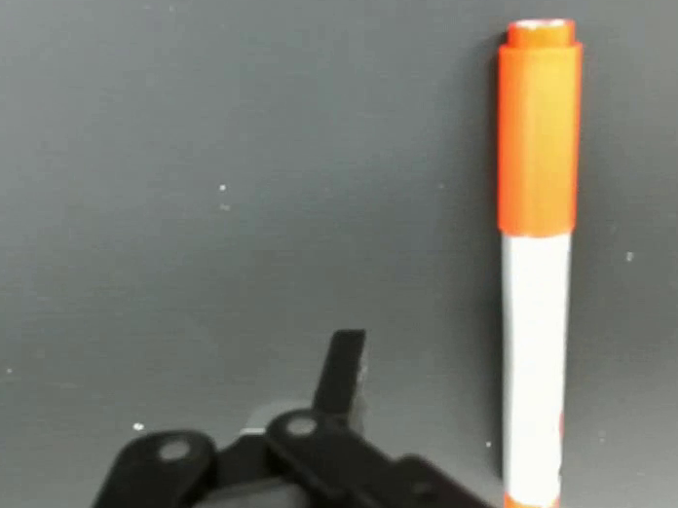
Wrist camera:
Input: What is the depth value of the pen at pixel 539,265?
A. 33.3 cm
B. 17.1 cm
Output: B
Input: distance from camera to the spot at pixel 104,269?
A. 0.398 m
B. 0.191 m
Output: B
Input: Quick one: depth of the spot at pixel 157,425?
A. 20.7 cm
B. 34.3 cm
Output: A
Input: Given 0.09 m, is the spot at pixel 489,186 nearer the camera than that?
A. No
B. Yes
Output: A
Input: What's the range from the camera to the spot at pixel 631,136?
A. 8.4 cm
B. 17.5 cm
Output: B
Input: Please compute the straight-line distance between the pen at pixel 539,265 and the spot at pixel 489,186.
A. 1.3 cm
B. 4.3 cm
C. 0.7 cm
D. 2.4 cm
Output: D
